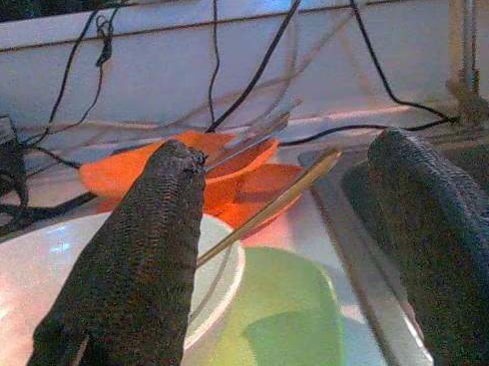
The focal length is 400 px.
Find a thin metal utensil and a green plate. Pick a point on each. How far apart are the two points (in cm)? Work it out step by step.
Thin metal utensil: pixel (323, 164), depth ≈ 20.3 cm
Green plate: pixel (283, 318), depth ≈ 23.7 cm
Gap in the image plane ≈ 9.5 cm
Depth gap = 23.7 - 20.3 = 3.4 cm
Total distance = √(gap in the image plane² + depth gap²) = √(9.5² + 3.4²) = 10.1 cm
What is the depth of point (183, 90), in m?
0.601
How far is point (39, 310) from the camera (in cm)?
23.5
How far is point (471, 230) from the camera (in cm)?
6.4
